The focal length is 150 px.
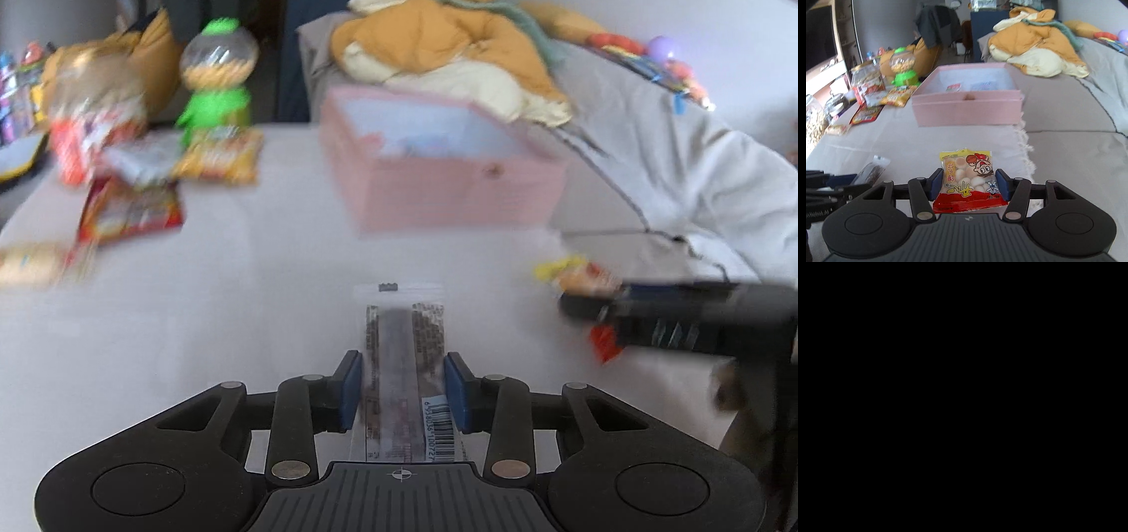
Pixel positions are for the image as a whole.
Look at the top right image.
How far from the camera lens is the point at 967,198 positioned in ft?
0.367

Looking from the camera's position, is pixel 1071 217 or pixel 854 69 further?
pixel 854 69

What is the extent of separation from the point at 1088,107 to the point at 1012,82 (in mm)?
400

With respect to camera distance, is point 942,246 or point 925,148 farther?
point 925,148

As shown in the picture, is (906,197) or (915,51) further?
(915,51)

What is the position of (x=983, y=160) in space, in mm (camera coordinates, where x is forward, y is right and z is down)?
(131, 12, 21)

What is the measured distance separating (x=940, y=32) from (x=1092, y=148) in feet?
4.655

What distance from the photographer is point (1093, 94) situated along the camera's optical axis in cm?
49.2

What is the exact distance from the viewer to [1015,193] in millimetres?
74

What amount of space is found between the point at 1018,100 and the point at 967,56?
320.5 centimetres

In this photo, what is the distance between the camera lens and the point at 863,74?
1.172ft

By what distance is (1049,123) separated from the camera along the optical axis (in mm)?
406

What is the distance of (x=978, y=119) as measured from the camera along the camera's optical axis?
26.2 centimetres

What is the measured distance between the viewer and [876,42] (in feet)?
7.318

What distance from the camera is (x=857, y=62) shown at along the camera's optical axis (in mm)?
1802

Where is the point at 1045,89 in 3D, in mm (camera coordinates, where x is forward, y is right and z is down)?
(543, 316, -196)

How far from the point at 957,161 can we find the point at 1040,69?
69.1 centimetres
